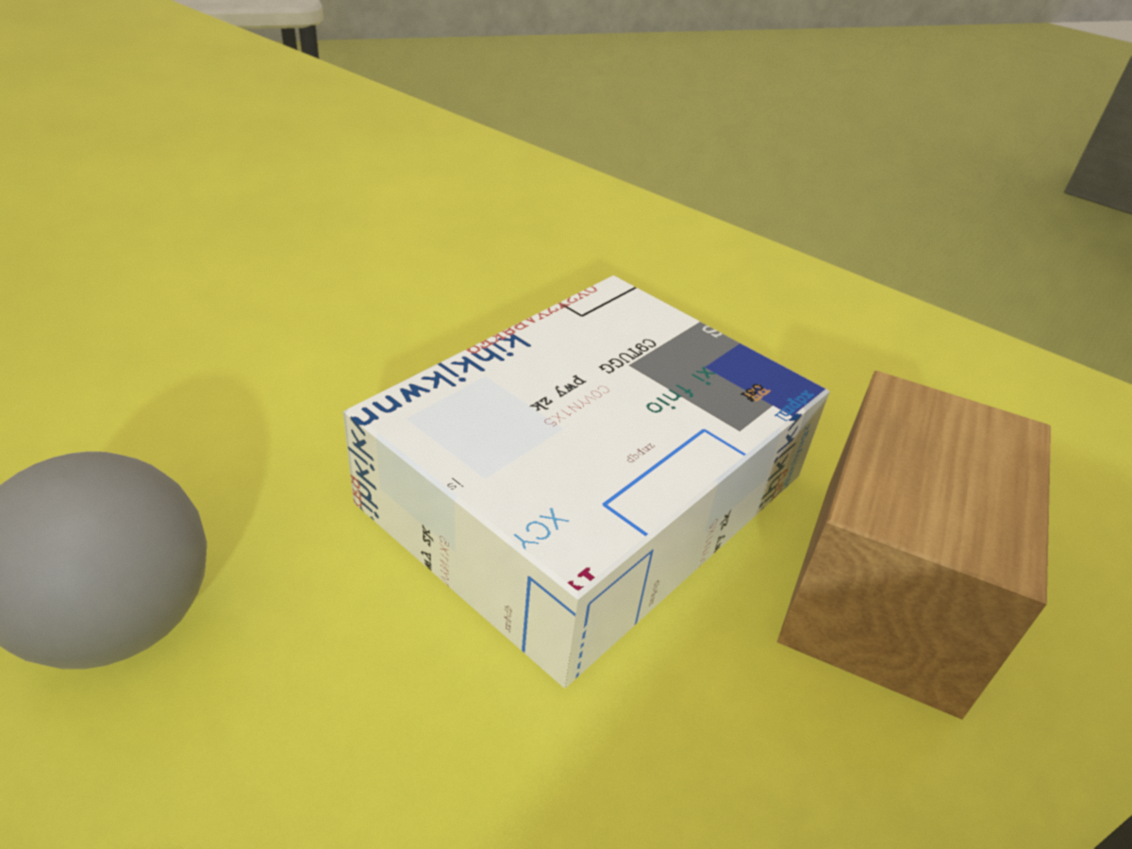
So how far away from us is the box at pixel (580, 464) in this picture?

6.8 inches

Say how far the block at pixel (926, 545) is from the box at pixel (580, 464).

2.6 inches

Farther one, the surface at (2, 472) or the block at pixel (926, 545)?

the surface at (2, 472)

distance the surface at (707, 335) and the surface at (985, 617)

3.7 inches

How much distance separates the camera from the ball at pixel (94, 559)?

5.5 inches

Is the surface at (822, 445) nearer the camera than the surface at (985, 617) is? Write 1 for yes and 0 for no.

0

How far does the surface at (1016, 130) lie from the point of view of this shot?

100.8 inches

